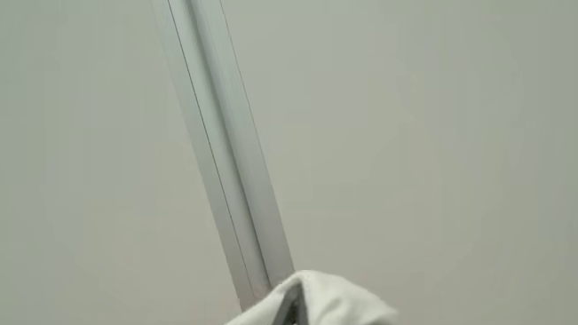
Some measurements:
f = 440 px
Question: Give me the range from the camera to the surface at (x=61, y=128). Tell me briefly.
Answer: Somewhere near 0.523 m.

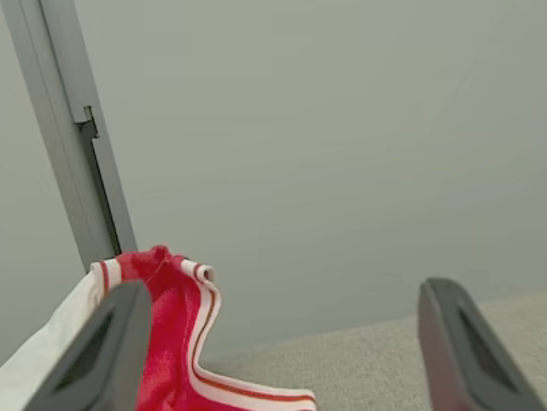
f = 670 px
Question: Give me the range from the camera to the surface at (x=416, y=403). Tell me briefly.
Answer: Somewhere near 0.362 m.

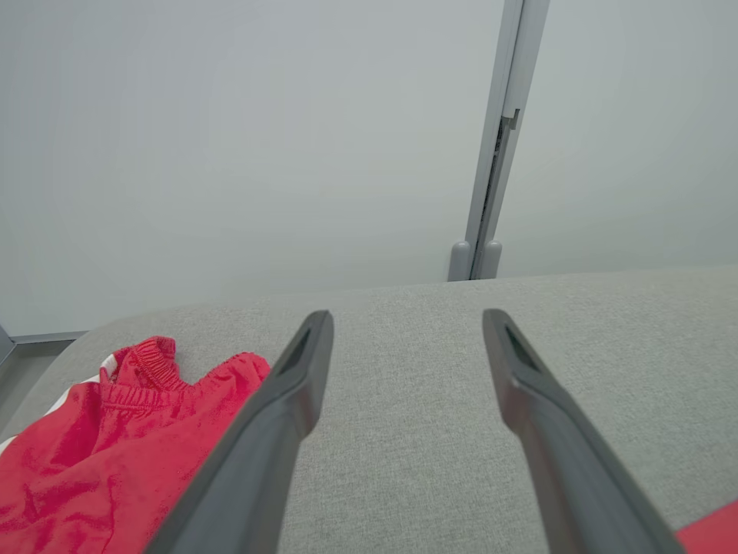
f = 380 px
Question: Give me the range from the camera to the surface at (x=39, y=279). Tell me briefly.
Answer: Somewhere near 0.756 m.

